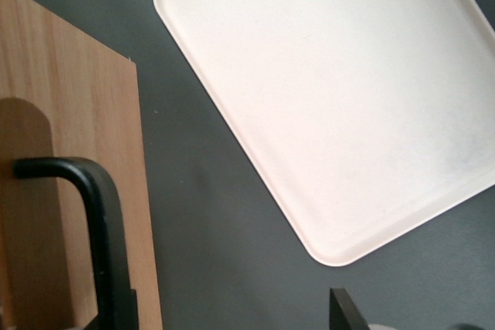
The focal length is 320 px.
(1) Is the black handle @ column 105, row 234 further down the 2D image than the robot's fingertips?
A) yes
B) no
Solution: B)
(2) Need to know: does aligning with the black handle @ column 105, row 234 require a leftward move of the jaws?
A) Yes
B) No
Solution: A)
